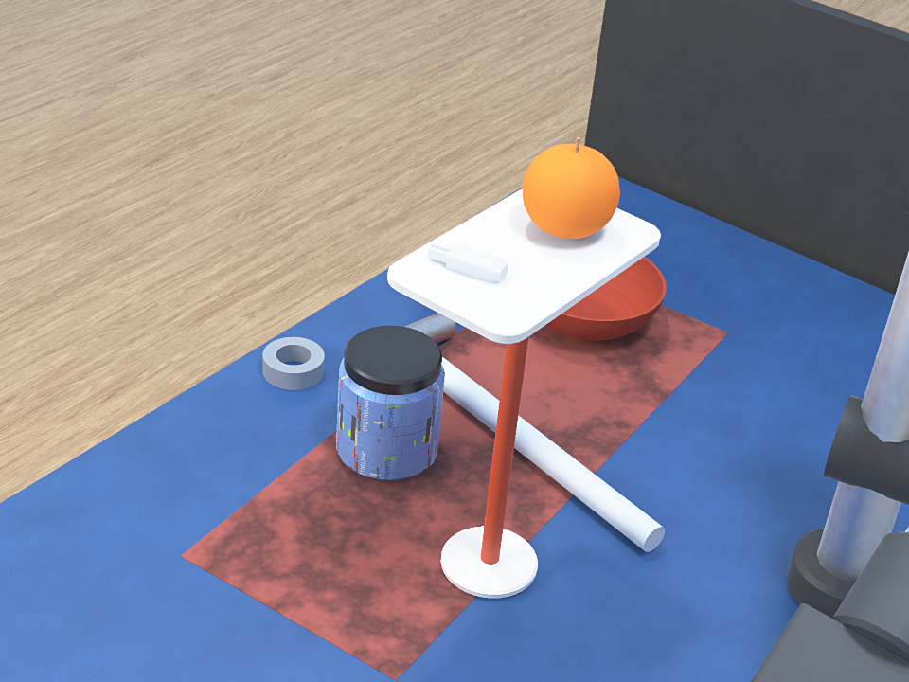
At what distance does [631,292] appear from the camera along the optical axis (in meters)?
1.514

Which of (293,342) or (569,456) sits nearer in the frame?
(569,456)

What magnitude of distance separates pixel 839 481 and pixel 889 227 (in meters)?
0.536

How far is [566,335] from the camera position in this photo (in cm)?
147.2

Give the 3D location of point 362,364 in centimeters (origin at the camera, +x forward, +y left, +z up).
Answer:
(123.0, 7.5, -1.9)

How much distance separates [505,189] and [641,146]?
167.4 cm

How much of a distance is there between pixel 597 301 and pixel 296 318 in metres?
1.502

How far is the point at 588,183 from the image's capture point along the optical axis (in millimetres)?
1008

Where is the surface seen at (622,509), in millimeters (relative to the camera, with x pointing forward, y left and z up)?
(1235, -138, -138)

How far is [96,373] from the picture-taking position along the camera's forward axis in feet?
9.050

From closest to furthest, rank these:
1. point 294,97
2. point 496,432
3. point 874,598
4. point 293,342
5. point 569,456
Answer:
1. point 874,598
2. point 496,432
3. point 569,456
4. point 293,342
5. point 294,97

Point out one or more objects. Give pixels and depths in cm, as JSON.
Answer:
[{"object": "jar", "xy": [389, 403], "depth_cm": 122.2}, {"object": "hammer", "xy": [544, 449], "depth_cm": 129.0}]

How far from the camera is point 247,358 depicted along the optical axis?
140.2 cm

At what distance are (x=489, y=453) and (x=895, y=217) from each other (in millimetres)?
565

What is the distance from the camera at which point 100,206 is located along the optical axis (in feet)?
10.603

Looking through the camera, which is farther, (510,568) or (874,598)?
(510,568)

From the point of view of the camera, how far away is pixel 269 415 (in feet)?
4.386

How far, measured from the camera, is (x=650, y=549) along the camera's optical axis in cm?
122.9
